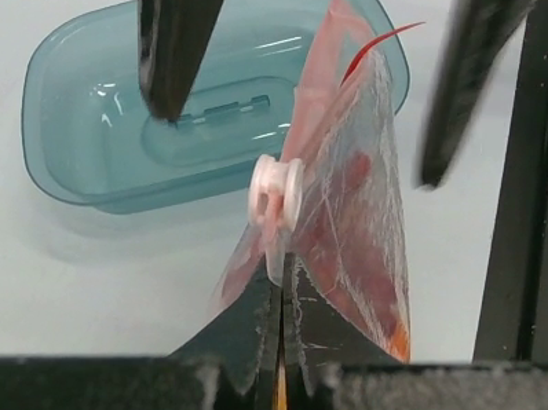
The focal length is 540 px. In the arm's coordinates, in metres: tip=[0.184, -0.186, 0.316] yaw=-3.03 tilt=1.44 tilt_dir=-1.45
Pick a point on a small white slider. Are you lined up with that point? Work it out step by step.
Small white slider: pixel (281, 189)
Where the gripper would land if it went straight down: (281, 267)
Gap right in the picture ≈ 0.004 m
Gap up in the picture ≈ 0.005 m
Picture right, in the arm's axes = (cos(yaw), sin(yaw)) = (cos(-3.03), sin(-3.03)) = (-0.994, -0.111)
Picture up, in the arm's axes = (-sin(yaw), cos(yaw)) = (0.111, -0.994)
Move = gap right · picture right + gap up · picture up = 0.004 · (-0.994, -0.111) + 0.005 · (0.111, -0.994) = (-0.003, -0.005) m
Target = tip + move = (0.184, -0.186) + (-0.003, -0.005) = (0.181, -0.191) m
Distance to move = √((-0.003)² + (-0.005)²) = 0.006 m
Lined up (within 0.02 m)? 0.006 < 0.02, so yes
